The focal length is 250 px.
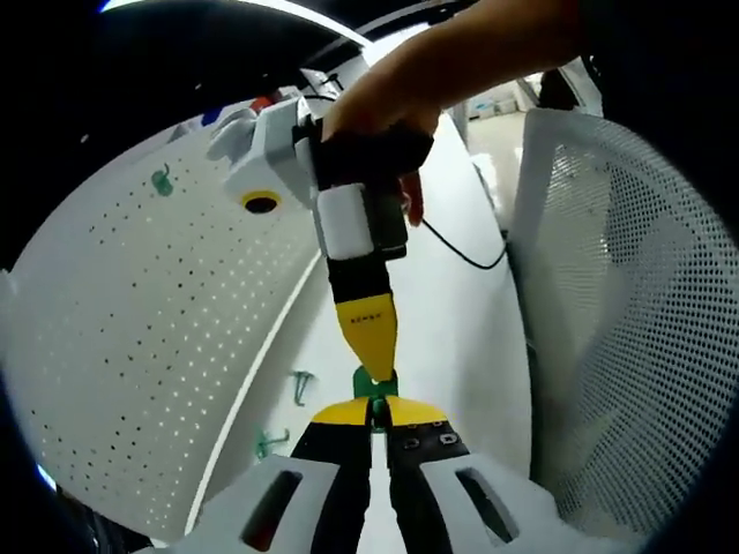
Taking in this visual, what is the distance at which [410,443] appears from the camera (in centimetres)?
6.6

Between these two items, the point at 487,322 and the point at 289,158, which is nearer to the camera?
the point at 289,158

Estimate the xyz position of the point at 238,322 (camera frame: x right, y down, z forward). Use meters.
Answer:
(-0.210, 0.063, 0.338)

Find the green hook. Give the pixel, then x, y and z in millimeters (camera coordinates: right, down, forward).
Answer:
[375,386], at (1, 54, 121)

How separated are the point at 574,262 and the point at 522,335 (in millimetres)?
85

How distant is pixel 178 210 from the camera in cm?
26.3

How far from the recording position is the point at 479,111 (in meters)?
3.70

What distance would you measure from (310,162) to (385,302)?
7.5 centimetres

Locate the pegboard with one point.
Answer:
(127, 335)

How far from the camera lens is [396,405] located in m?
0.09

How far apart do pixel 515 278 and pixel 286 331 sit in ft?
1.14

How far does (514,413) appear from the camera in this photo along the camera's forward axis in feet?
0.49

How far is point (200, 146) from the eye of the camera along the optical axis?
292mm

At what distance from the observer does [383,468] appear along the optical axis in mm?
166

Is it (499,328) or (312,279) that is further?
(312,279)

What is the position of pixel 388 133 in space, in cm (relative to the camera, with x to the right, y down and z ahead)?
(0.9, -9.1, 12.9)

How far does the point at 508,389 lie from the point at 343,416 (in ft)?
0.50

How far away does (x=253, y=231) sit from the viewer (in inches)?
15.29

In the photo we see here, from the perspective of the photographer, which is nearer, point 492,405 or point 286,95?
point 492,405
